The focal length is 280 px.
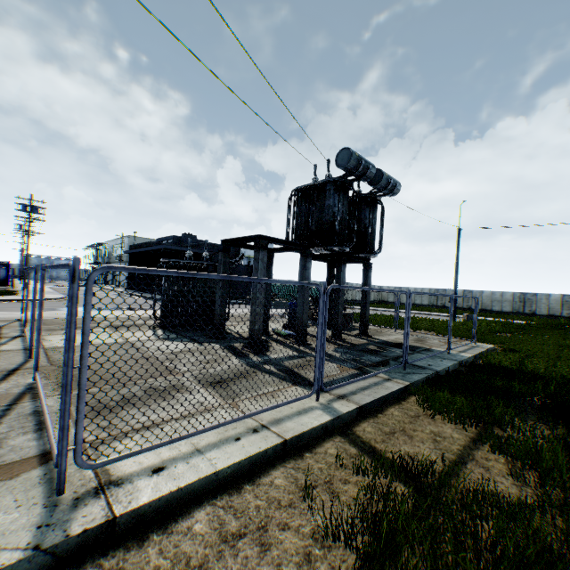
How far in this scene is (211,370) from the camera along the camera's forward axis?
6668 mm

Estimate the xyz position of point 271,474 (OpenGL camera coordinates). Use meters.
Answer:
(-0.17, -2.27, -3.41)

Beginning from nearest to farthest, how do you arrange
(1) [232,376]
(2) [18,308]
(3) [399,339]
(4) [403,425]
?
1. (4) [403,425]
2. (1) [232,376]
3. (3) [399,339]
4. (2) [18,308]

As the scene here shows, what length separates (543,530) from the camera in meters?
2.50

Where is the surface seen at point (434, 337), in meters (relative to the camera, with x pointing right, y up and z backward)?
(7.48, -2.66, -14.28)

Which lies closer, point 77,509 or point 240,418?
point 77,509

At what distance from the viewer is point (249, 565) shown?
2.29 metres

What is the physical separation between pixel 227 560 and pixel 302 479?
1.24m

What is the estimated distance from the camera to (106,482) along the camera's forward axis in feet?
9.39

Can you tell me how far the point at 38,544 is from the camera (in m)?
2.16

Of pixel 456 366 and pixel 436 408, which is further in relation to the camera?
pixel 456 366

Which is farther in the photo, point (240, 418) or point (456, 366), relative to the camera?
point (456, 366)

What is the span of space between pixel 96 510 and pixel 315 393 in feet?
12.8

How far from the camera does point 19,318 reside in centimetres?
1212

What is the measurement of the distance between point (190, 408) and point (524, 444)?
5053mm

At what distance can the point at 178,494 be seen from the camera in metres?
2.86

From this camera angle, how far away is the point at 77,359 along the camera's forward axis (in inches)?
271

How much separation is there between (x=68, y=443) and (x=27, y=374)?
432 centimetres

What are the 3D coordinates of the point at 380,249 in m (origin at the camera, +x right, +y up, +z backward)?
(4.62, 1.70, -13.76)

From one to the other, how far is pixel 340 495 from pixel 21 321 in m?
13.8

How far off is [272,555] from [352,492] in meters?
1.18

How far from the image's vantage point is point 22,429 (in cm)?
371

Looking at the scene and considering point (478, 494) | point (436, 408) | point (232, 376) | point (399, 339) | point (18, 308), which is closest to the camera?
point (478, 494)
